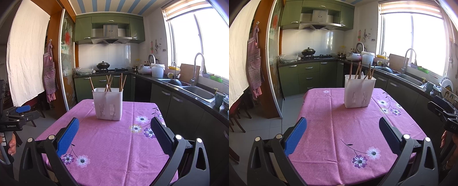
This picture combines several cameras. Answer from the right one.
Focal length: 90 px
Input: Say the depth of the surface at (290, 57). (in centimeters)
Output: Approx. 142 centimeters.
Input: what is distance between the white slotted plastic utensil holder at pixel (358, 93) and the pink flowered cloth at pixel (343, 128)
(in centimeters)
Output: Approx. 18 centimeters.
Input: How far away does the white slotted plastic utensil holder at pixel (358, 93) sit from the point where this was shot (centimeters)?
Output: Approx. 41 centimeters.
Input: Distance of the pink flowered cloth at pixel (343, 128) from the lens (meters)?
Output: Approx. 0.32 meters.
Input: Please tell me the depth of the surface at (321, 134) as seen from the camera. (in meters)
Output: Approx. 0.29 meters.
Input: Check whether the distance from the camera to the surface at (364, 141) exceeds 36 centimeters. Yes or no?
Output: No.
